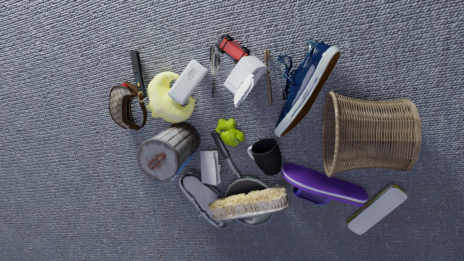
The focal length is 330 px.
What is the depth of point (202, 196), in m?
1.129
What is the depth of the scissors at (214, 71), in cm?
98.8
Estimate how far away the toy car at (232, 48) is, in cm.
95.2
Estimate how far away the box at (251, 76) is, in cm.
90.9
